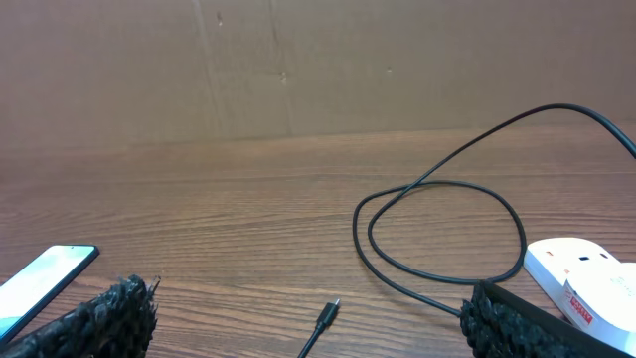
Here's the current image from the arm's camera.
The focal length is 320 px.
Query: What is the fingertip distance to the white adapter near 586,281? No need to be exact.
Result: 25cm
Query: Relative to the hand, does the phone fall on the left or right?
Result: left
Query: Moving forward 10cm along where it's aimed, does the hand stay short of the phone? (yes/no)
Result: yes
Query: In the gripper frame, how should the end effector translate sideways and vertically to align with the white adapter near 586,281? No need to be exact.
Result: right: 20cm, down: 10cm
